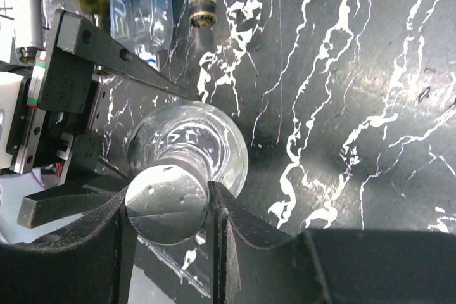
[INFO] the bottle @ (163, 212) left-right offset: left: 0.1 inches
